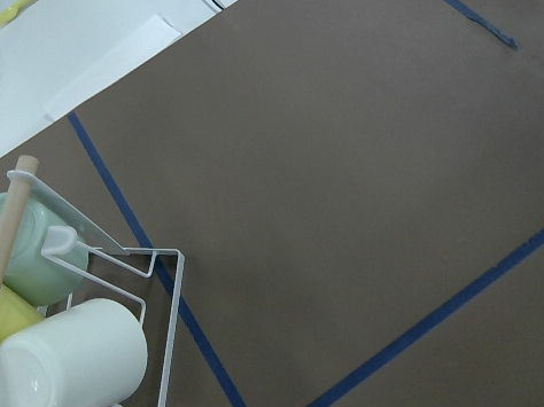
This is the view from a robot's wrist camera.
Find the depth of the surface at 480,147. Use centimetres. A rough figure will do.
49 centimetres
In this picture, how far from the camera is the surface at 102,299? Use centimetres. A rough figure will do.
39 centimetres
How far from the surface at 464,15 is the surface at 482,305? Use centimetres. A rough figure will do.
30 centimetres
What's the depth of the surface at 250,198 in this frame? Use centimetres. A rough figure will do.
51 centimetres
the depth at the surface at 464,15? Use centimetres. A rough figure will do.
56 centimetres
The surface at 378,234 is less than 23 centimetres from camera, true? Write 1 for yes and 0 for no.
0
